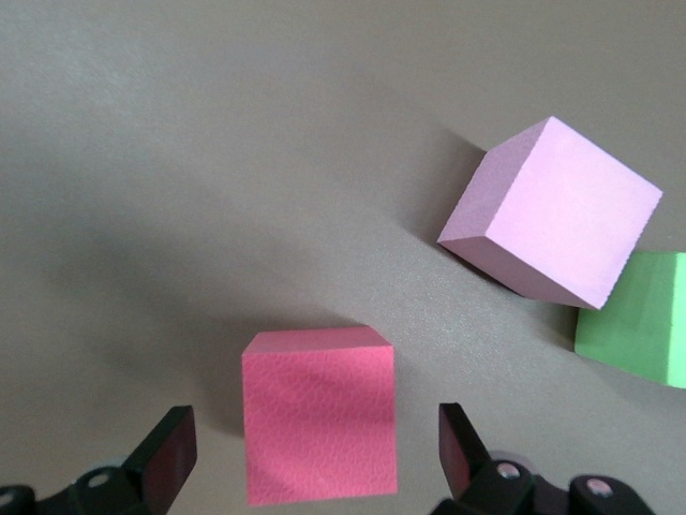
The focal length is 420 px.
If you faced the camera, which of your ears, left or right, would be nearer to the pink block at 552,209? left
For the slowest grab of the green block at 643,321, should the gripper parked at the left or right edge of the picture be used? left
